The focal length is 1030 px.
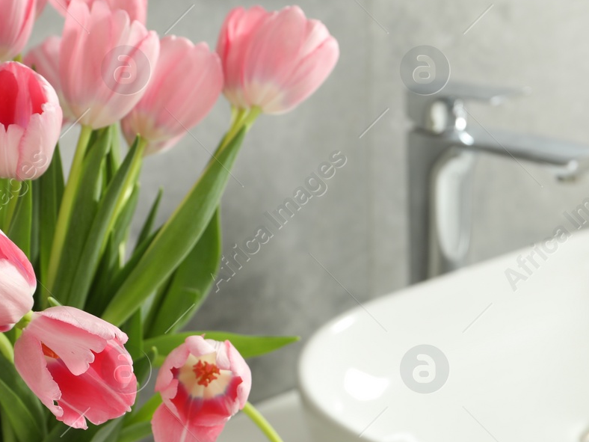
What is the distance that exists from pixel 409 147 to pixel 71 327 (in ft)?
1.99

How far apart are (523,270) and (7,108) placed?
67cm

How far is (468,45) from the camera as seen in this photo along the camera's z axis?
107cm

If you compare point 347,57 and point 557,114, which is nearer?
point 347,57

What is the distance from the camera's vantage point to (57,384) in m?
0.39

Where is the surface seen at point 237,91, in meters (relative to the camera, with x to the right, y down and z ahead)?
(-0.03, -0.07, 0.54)

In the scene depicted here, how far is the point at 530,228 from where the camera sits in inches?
46.8

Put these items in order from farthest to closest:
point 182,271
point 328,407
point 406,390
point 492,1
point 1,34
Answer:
point 492,1
point 406,390
point 328,407
point 182,271
point 1,34

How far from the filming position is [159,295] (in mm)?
608

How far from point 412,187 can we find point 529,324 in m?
0.18

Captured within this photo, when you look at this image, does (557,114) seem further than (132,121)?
Yes

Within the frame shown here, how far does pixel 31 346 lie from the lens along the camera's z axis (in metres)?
0.39

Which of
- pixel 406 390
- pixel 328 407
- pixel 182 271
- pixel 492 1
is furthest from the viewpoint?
pixel 492 1

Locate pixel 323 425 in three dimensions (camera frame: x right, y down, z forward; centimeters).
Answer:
(2, 14, 71)

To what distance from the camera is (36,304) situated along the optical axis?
521 mm

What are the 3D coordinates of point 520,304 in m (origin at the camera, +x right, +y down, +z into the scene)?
(0.22, 0.08, 0.99)

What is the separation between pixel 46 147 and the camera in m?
0.42

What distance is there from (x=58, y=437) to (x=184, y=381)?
0.38ft

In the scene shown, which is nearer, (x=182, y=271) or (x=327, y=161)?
(x=182, y=271)

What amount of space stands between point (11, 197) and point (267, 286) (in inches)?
20.7

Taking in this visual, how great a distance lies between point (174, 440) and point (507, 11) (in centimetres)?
78

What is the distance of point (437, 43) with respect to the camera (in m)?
1.04

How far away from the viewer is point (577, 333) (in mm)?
1020
